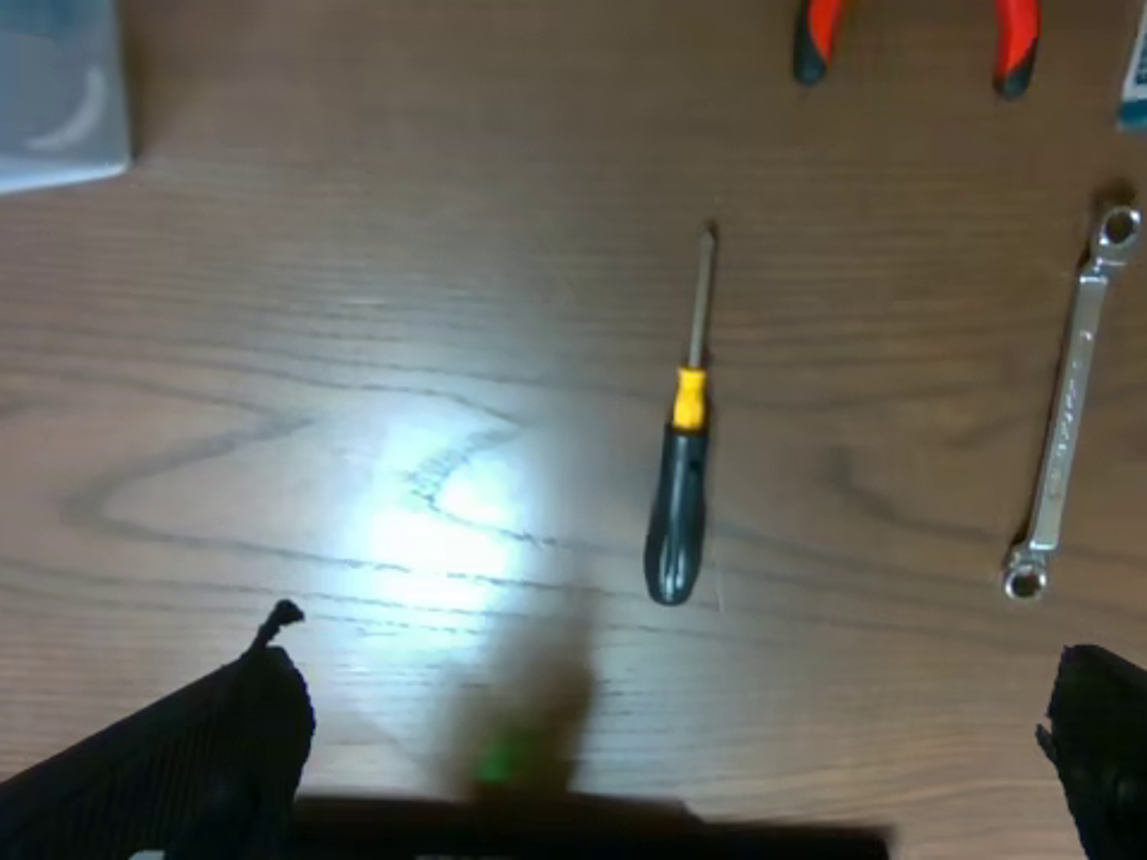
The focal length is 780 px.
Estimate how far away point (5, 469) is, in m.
0.311
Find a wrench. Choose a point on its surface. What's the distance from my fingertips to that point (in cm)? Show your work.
Where the fingertips would meet: at (669, 711), depth ≈ 9.5 cm
Wrench: at (1026, 569), depth ≈ 32.7 cm
Ahead = object depth − fingertip depth = 32.7 − 9.5 = 23.2 cm
Right of the fingertips ≈ 15.1 cm
Down from the fingertips ≈ 2.6 cm
Straight-line distance = √(ahead² + right² + down²) = √(23.2² + 15.1² + 2.6²) = 27.8 cm
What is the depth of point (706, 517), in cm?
32.4
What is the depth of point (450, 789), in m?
0.368
